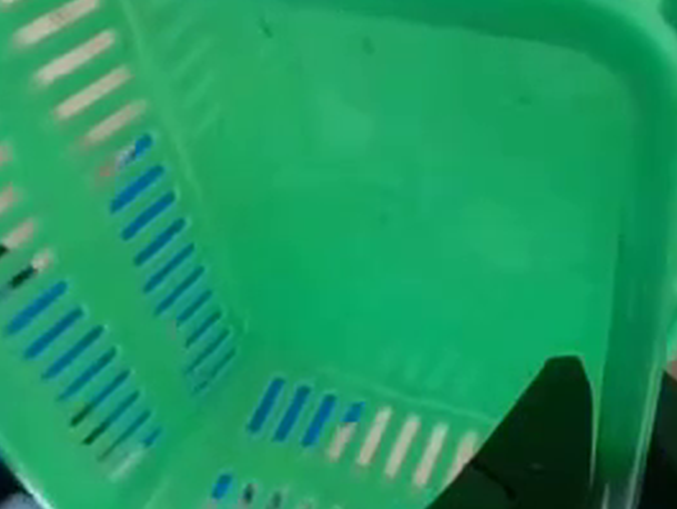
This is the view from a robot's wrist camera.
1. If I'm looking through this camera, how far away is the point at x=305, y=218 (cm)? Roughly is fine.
The point at x=305, y=218 sits about 19 cm away.
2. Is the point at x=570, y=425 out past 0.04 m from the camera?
Yes
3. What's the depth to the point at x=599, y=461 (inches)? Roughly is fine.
3 in or so.
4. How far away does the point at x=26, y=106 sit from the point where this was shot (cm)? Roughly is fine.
I'd say 16 cm.
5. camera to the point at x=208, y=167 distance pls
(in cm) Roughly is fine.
About 19 cm.
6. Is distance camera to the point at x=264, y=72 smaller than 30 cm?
Yes
